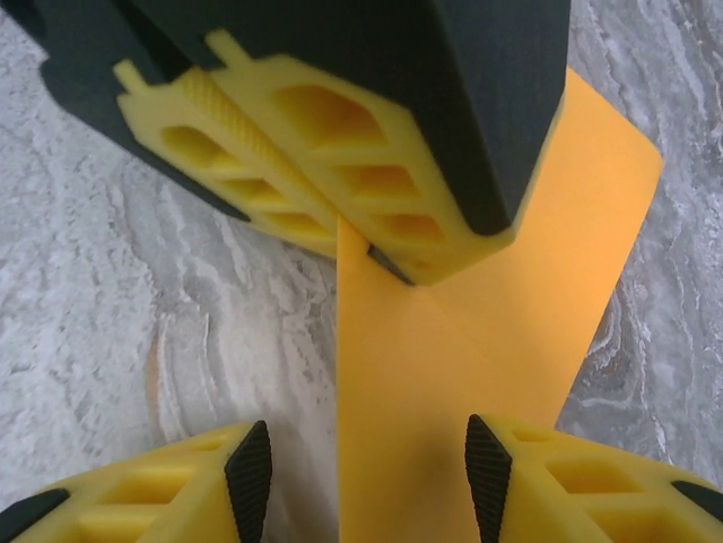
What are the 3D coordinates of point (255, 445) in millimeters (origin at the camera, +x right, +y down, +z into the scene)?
(-20, 33, 84)

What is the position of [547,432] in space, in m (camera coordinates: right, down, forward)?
(0.033, 0.029, 0.080)

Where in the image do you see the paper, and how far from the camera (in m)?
(451, 361), 0.106 m

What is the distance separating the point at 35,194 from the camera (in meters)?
0.10

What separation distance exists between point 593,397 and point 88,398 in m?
0.13

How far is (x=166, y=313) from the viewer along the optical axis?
101mm

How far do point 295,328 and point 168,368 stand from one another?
30 mm

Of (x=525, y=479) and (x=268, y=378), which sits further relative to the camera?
(x=268, y=378)

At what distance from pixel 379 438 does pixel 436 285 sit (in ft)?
0.12

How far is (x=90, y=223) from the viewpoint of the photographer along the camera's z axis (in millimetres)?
103

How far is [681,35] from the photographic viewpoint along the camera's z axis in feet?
0.78

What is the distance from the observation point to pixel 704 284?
0.17m

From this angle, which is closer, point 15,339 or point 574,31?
point 15,339

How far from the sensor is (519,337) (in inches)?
4.65

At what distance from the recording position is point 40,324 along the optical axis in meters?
0.09

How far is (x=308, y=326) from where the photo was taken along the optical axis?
0.365 ft

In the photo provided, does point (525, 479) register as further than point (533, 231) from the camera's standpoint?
No

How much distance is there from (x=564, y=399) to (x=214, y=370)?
9.3cm
